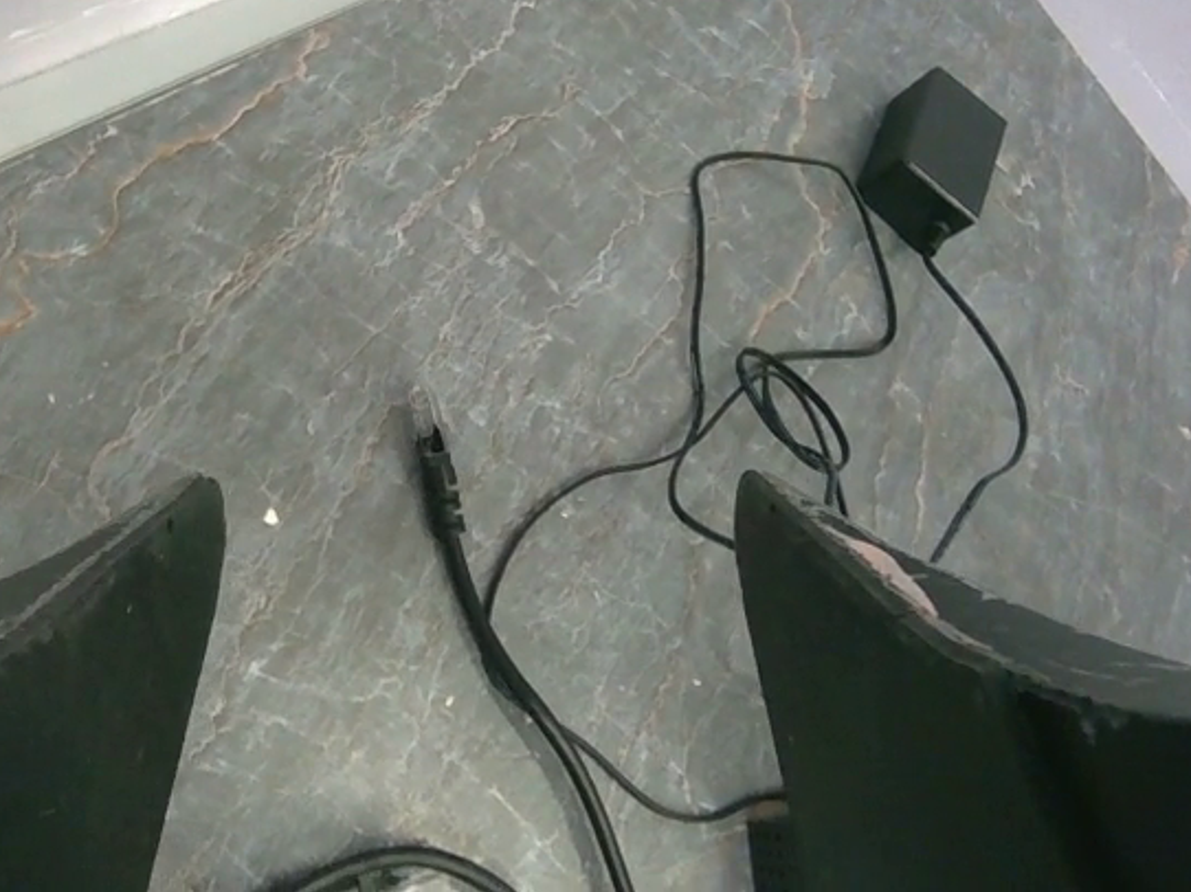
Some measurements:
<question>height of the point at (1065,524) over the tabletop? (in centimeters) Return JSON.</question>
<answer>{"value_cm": 0.0}</answer>
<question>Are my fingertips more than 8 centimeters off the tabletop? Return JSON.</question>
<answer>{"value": true}</answer>
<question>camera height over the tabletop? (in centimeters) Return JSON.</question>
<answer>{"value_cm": 26.6}</answer>
